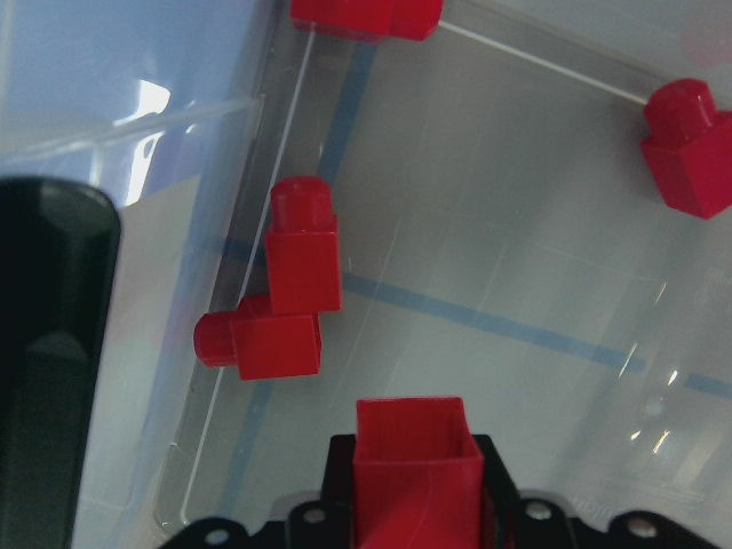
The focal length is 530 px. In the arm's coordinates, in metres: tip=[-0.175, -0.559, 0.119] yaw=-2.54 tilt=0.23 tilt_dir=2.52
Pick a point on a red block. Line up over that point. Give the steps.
Red block: pixel (443, 514)
Going straight down, the gripper lands at: (374, 309)
Offset right in the image ≈ 0.004 m
Offset up in the image ≈ 0.009 m (as if seen from straight overhead; perspective puts the point's pixel below the landing spot)
Image right, in the arm's axes = (cos(yaw), sin(yaw)) = (cos(-2.54), sin(-2.54)) = (-0.824, -0.566)
Image up, in the arm's axes = (-sin(yaw), cos(yaw)) = (0.566, -0.824)
Move = offset right × image right + offset up × image up = 0.004 × (-0.824, -0.566) + 0.009 × (0.566, -0.824) = (0.002, -0.010) m
Target = tip + move = (-0.175, -0.559) + (0.002, -0.010) = (-0.173, -0.569) m
Distance to move = √(0.002² + (-0.010)²) = 0.010 m
Lined up to begin with (within 0.02 m)? 0.010 < 0.02, so yes
